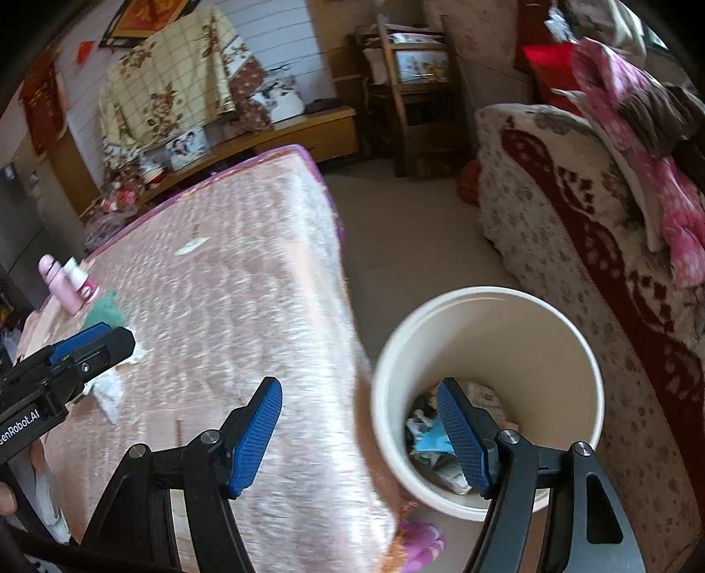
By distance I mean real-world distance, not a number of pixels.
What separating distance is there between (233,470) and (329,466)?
10.6 cm

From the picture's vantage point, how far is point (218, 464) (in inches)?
2.48

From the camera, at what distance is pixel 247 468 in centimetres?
7.1

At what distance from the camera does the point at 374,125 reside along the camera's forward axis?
1.366 meters

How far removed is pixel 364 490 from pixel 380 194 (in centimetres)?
128.3

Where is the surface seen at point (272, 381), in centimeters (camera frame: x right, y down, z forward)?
(-3.6, 3.0, 11.3)

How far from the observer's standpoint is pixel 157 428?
183mm

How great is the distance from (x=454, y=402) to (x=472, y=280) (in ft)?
2.596

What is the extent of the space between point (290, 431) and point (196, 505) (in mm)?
130

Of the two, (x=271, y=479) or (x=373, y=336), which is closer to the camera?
(x=271, y=479)

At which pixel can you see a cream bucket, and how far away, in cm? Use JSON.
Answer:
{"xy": [569, 353], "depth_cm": 25.5}

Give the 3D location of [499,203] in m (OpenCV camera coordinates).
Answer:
(0.426, -0.323, 0.675)

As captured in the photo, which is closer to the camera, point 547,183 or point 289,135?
point 547,183

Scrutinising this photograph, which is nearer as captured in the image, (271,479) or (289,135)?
(271,479)

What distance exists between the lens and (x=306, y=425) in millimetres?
171

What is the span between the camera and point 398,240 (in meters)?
0.989

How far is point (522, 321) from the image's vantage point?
0.307m

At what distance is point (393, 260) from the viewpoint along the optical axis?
928mm
